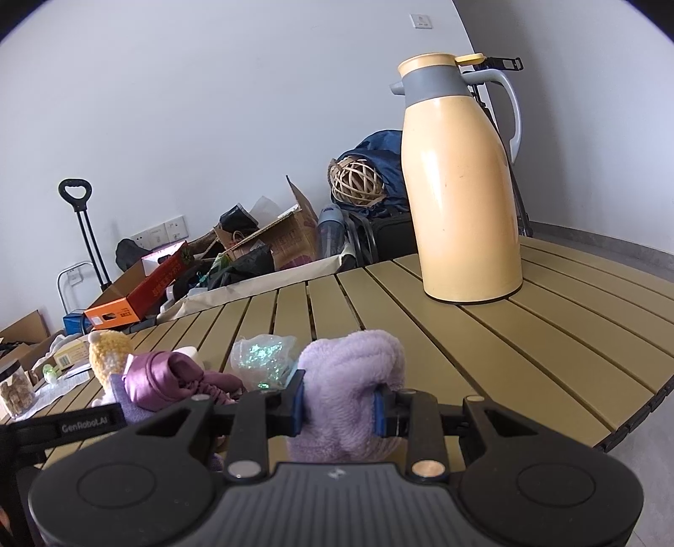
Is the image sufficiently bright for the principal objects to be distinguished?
Yes, the scene is adequately lit and the principal objects are clearly distinguishable.
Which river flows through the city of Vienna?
The Danube flows through Vienna.
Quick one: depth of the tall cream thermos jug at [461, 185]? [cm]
Close to 30.8 cm.
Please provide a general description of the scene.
A slatted table holds a tall jug, a fluffy purple item and an assortment of other small items, with black gripper jaws in the foreground. Behind the table, boxes and various belongings are piled against a plain, light-coloured wall.
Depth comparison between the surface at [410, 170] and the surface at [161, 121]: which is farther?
The surface at [161, 121] is the more distant one.
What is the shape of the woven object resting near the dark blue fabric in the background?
The woven object is rounded, resembling a ball.
